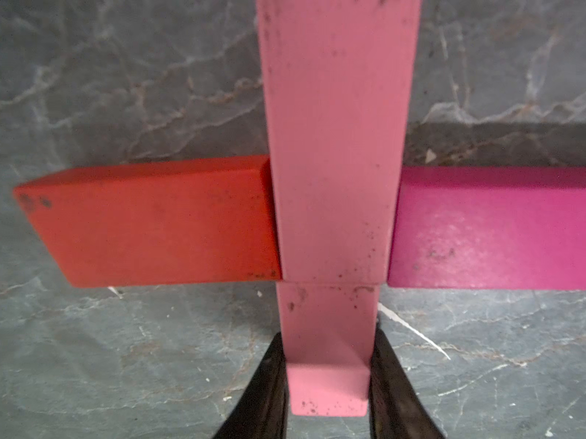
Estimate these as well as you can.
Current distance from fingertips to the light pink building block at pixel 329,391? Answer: about 14mm
